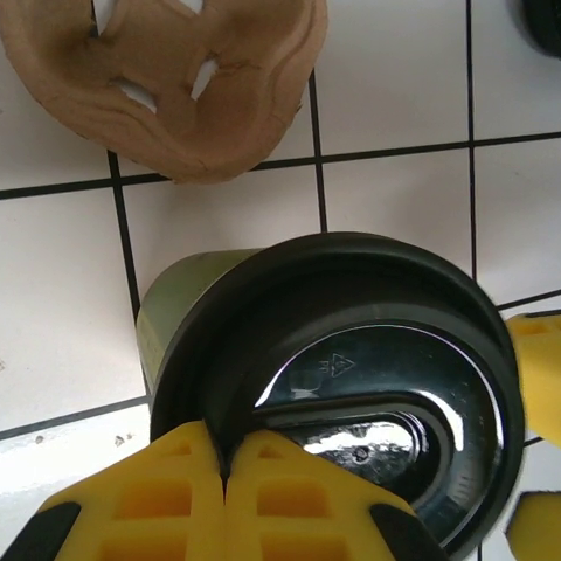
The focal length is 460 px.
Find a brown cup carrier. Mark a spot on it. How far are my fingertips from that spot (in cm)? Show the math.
Where the fingertips would meet: at (225, 451), depth ≈ 9.4 cm
Brown cup carrier: at (209, 137), depth ≈ 18.3 cm
Forward = object depth - fingertip depth = 18.3 - 9.4 = 8.9 cm
Right of the fingertips ≈ -0.5 cm
Down from the fingertips ≈ -9.2 cm
Total distance = sqrt(forward^2 + right^2 + down^2) = sqrt(8.9^2 + (-0.5)^2 + (-9.2)^2) = 12.8 cm
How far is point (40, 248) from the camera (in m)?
0.192
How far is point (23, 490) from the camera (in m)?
0.204
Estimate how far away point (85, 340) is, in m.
0.203
